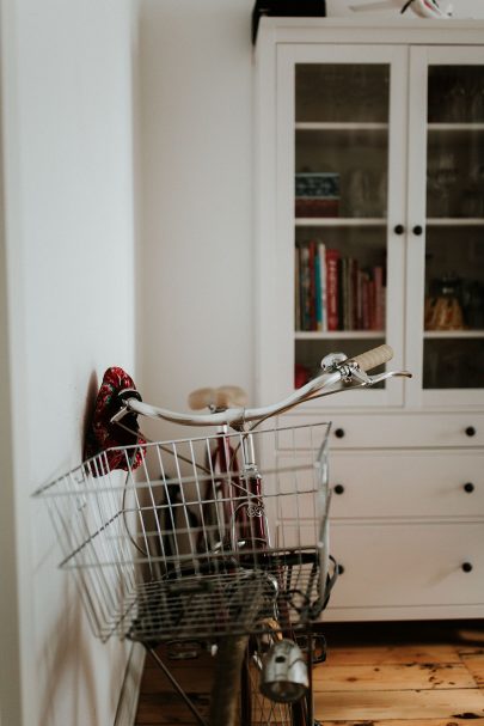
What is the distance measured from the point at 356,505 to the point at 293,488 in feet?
0.68

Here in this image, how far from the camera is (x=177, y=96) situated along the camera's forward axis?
8.45 feet

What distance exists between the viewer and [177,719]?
1.97m

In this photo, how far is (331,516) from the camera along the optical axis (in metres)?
2.29

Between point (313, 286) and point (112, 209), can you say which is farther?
point (313, 286)

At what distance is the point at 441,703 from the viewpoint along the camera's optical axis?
202cm

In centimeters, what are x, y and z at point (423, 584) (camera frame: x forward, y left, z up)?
(234, -58, -71)

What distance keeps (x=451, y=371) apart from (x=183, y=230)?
1.05m

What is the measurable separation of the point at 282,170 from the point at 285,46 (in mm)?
370

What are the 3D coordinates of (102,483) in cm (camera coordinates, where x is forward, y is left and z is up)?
(153, 29, -25)

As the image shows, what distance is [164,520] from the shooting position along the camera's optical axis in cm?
258

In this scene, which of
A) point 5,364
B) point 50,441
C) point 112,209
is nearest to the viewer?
point 5,364

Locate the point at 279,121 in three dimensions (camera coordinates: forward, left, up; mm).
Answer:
(2248, -114, 744)

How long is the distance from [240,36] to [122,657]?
80.9 inches

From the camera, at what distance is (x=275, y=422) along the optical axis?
2.24 meters

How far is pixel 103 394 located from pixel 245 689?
2.30 ft

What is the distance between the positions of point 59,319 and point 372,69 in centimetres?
153

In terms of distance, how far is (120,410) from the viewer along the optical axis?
4.49ft

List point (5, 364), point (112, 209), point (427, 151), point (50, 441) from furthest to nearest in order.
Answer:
1. point (427, 151)
2. point (112, 209)
3. point (50, 441)
4. point (5, 364)

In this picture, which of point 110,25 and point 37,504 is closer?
point 37,504

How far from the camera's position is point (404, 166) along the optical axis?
229 cm

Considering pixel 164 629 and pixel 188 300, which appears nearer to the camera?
pixel 164 629

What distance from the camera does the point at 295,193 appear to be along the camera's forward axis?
2.31m
